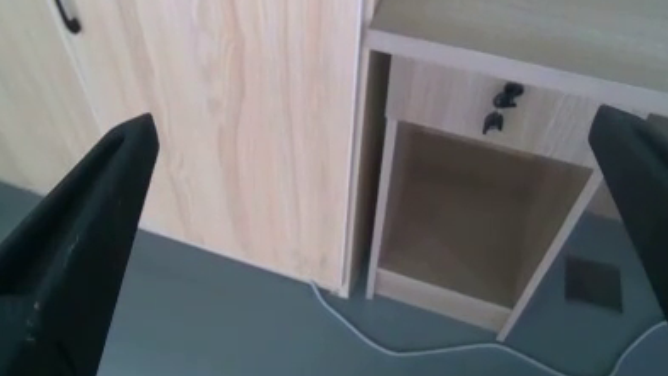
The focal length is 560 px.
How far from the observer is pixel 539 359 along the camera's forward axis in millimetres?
992

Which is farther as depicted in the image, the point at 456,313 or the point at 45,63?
the point at 456,313

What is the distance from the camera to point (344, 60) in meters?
0.60

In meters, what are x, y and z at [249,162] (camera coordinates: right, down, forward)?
(-0.121, -0.036, 0.787)

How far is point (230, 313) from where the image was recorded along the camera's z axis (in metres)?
1.02

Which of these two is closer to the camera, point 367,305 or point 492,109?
point 492,109

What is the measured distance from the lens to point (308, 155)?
0.74 metres

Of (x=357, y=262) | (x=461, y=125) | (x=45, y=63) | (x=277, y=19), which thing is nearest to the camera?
(x=277, y=19)

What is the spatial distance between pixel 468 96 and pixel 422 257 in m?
0.45

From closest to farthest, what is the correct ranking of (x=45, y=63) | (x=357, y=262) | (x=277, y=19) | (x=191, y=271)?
1. (x=277, y=19)
2. (x=45, y=63)
3. (x=357, y=262)
4. (x=191, y=271)

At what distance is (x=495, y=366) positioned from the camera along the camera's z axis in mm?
984

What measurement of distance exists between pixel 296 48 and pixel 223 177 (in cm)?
29.2

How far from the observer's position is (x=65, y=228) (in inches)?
3.72

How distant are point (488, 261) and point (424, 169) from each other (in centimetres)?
21.4

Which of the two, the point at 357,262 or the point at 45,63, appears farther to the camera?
the point at 357,262

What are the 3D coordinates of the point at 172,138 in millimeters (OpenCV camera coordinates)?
(-234, -71, 797)

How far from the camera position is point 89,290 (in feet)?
0.31

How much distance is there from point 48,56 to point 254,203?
14.14 inches

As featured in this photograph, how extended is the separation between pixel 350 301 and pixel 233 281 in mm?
225

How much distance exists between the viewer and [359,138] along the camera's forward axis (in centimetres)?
70.0

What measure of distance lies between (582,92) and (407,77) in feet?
0.58

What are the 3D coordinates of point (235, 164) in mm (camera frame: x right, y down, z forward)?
(-142, -34, 797)

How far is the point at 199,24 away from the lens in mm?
622
